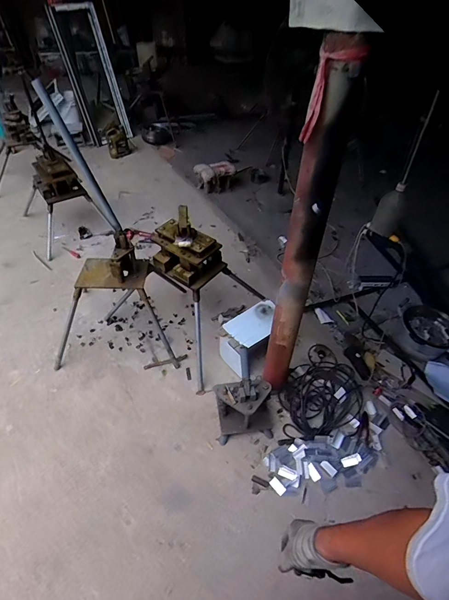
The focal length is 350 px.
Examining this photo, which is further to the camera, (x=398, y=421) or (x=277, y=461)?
(x=398, y=421)

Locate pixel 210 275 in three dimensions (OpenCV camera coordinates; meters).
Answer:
(-0.070, -0.117, 1.714)

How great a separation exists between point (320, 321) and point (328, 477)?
33.63 inches

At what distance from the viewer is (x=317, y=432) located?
1.52 m

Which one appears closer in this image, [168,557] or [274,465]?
[168,557]

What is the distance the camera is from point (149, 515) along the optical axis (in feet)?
4.36

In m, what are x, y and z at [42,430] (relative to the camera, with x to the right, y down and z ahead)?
(-0.798, 0.572, 1.551)

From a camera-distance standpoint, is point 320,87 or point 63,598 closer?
point 320,87

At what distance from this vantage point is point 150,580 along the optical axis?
1.20m

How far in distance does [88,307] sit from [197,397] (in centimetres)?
86.0

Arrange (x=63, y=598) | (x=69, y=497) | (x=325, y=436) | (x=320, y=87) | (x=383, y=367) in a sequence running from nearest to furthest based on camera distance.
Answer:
(x=320, y=87) → (x=63, y=598) → (x=69, y=497) → (x=325, y=436) → (x=383, y=367)

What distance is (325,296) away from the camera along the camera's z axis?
2.19 metres

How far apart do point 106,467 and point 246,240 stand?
165.7cm

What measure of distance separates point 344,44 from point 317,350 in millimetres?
1336

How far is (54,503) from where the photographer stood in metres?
1.35

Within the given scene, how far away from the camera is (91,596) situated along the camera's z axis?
1165 millimetres

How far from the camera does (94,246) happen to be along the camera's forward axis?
2.58 meters

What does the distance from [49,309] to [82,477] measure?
1.01m

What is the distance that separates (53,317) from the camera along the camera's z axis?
200.3 cm

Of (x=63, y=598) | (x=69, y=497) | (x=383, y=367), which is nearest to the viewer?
(x=63, y=598)

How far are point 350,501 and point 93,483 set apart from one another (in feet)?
3.34

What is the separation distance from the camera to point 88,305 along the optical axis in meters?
2.05

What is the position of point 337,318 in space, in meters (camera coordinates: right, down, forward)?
(0.655, 0.105, 2.040)
